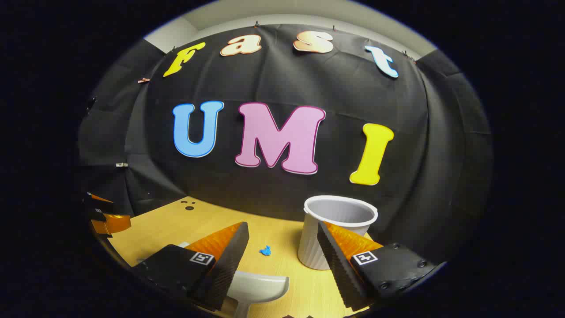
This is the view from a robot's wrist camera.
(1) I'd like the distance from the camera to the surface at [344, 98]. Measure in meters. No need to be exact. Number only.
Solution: 0.53
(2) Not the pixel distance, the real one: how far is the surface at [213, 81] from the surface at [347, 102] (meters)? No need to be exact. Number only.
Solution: 0.67
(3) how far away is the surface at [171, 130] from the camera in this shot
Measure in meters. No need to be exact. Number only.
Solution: 0.56
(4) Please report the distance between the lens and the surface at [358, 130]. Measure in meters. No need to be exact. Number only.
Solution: 0.54
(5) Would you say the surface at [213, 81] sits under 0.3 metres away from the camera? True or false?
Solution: False.
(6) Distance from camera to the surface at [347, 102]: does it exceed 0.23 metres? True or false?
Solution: True.
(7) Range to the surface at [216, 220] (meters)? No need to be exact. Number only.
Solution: 0.57
